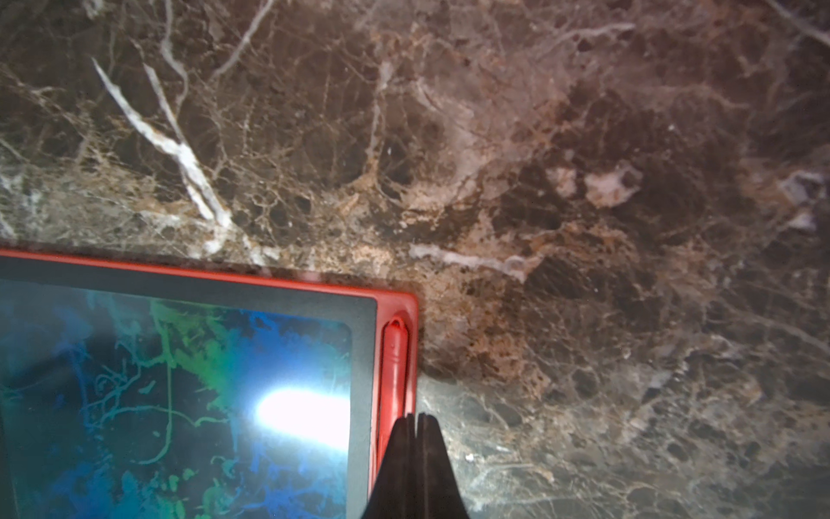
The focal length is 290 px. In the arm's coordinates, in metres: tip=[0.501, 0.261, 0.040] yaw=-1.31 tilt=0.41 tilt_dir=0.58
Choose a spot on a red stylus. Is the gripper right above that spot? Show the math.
Red stylus: at (394, 359)
Where the gripper would land: (419, 399)
Error right in the image ≈ -0.009 m
Error up in the image ≈ 0.017 m
Image right, in the arm's axes = (cos(yaw), sin(yaw)) = (cos(-1.31), sin(-1.31)) = (0.258, -0.966)
Image up, in the arm's axes = (-sin(yaw), cos(yaw)) = (0.966, 0.258)
Move = error right × image right + error up × image up = -0.009 × (0.258, -0.966) + 0.017 × (0.966, 0.258) = (0.014, 0.013) m
New position = tip + move = (0.501, 0.261) + (0.014, 0.013) = (0.515, 0.274) m
Length of the move = √(0.014² + 0.013²) = 0.019 m
Lined up (within 0.02 m)? 0.019 < 0.02, so yes
